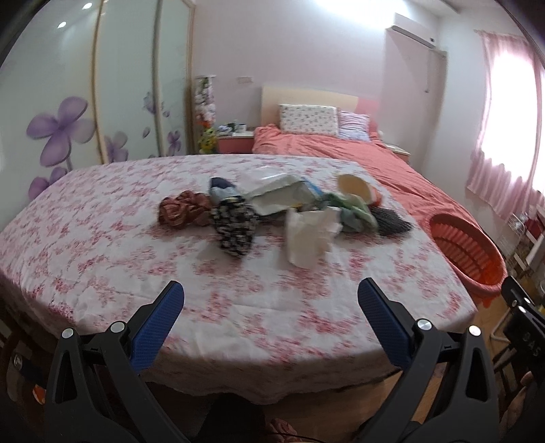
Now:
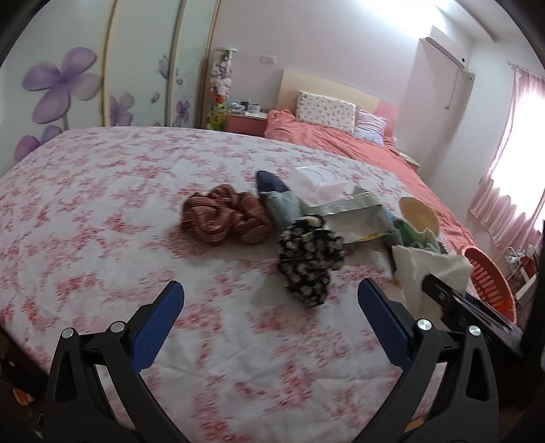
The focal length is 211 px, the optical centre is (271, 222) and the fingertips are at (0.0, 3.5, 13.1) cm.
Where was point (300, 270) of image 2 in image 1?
[220, 230]
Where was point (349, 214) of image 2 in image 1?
[275, 193]
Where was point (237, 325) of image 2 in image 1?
[185, 271]
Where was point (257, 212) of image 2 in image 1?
[204, 203]
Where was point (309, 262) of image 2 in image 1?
[226, 225]
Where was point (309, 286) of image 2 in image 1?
[227, 240]
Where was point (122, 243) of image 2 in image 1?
[121, 235]
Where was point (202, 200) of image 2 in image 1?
[169, 201]
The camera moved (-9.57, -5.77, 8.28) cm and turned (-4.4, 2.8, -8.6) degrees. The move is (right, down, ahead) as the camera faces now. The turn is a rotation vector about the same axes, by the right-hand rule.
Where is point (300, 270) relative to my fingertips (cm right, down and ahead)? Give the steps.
Match in image 1: (220, 230)
Lens distortion: small
Corrected for the turn = (220, 230) rotated by (4.4, -2.8, 8.6) degrees = (209, 205)
Parallax in x = 209 - 300 = -91 px
Pixels from centre = 209 - 271 = -62 px
Depth = (focal length * move right - pixels from centre * move ahead) / parallax = (211 * (-9.57) - (-62) * 8.28) / (-91) = (-2019.27 - (-513.36)) / (-91) = -1505.91 / (-91) = 16.5 cm
Right of the camera = (x - centre x) * depth / focal length = (300 - 271) * 16.5 / 211 = 2.3 cm
Down from the camera = (y - centre y) * depth / focal length = (270 - 222) * 16.5 / 211 = 3.8 cm
From the fingertips = (right, down, depth) - fingertips = (2.3, 3.8, 16.5) - (0.0, 3.5, 13.1) = (2.3, 0.3, 3.4) cm
Between the fingers? no
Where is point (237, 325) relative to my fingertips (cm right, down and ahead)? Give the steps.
Match in image 1: (185, 271)
Lens distortion: too large to triangulate
Depth ~ 15.1 cm
Right of the camera ~ -2.7 cm
Down from the camera ~ 8.2 cm
From the fingertips = (right, down, depth) - fingertips = (-2.7, 8.2, 15.1) - (0.0, 3.5, 13.1) = (-2.7, 4.7, 2.0) cm
Between the fingers? no
